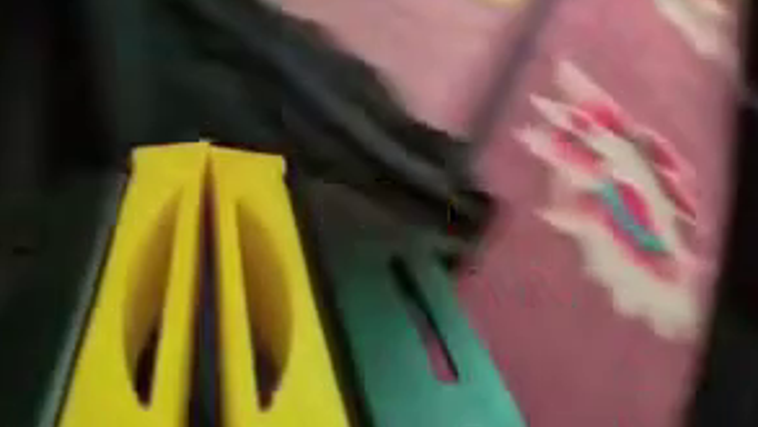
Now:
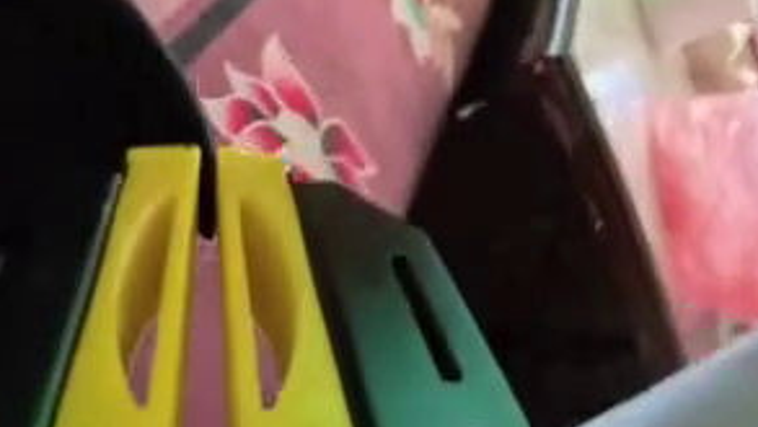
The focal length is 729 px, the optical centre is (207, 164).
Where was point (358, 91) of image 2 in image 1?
[653, 96]
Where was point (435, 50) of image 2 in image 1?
[710, 38]
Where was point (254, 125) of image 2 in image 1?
[571, 148]
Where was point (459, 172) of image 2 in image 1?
[757, 158]
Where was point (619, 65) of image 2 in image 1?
out of view
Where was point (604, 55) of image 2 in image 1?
out of view
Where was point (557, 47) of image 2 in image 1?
out of view
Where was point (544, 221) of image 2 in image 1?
out of view
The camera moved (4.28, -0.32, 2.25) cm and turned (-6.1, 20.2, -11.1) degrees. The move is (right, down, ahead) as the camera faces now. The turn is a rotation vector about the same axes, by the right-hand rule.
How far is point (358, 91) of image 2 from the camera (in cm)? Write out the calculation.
Same point in image 1: (653, 96)
Lens distortion: too large to triangulate
Depth by eye ≈ 56.1 cm
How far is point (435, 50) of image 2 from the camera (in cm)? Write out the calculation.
Same point in image 1: (710, 38)
Lens distortion: too large to triangulate
Depth by eye ≈ 68.2 cm
